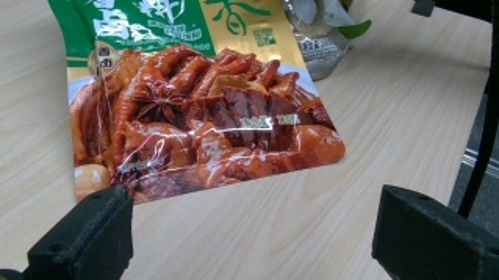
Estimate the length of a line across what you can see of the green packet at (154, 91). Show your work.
Actual span ≈ 15.5 cm
Opposite edges: (69, 103), (305, 71)
Apparent span = √((305 − 69)² + (103 − 71)²) = 238 px
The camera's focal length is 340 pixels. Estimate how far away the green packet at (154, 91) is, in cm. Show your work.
Depth = focal length × actual span / apparent span = 340 × 15.5 / 238 = 22.1 cm
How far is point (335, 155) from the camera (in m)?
0.215
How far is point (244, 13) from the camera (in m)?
0.242
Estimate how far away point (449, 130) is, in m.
0.246
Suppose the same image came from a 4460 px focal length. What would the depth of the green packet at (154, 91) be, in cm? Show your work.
Depth = focal length × actual span / apparent span = 4460 × 15.5 / 238 = 290.5 cm
